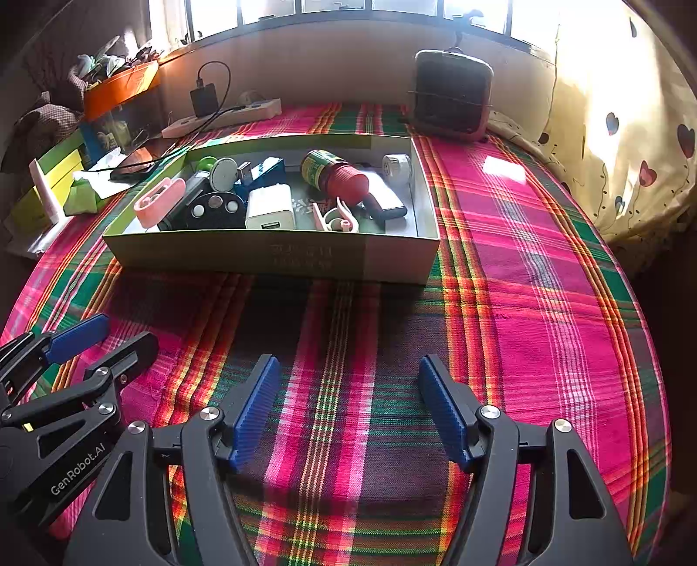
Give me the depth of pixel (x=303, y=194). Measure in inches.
8.4 in

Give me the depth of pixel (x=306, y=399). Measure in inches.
4.6 in

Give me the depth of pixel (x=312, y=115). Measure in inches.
15.4 in

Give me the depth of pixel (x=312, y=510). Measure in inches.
3.3 in

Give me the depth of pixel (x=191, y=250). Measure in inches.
5.8 in

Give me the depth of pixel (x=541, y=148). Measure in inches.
13.0 in

